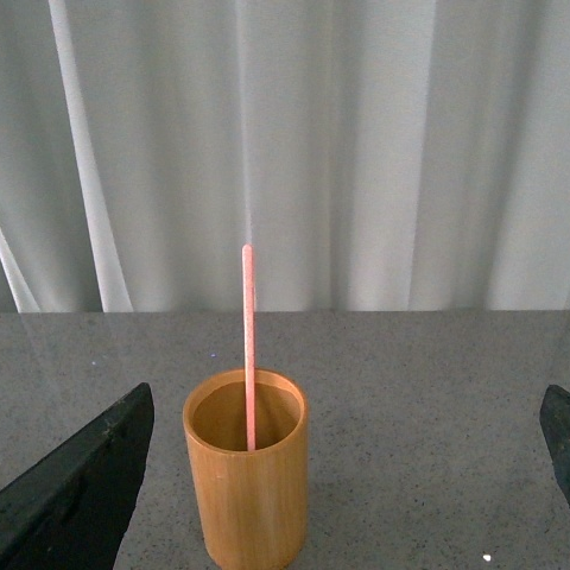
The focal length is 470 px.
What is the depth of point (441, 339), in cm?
59.9
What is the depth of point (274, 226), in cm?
59.5
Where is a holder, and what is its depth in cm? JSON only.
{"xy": [247, 469], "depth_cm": 28.4}
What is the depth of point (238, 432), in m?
0.359
